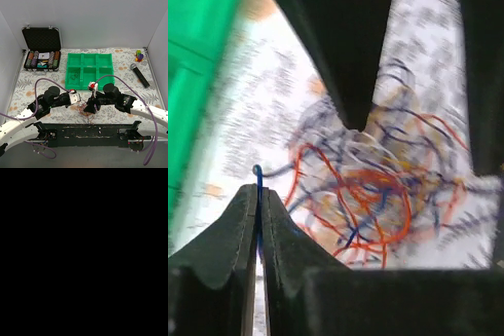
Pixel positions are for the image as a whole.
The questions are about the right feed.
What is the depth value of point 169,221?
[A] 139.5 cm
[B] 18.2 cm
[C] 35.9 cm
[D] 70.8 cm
C
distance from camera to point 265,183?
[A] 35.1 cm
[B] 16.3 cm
A
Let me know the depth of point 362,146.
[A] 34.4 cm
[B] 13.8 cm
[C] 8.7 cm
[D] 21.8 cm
A
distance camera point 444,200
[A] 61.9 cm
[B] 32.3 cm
B
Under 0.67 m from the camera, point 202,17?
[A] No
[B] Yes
B
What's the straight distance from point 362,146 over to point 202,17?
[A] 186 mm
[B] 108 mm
A
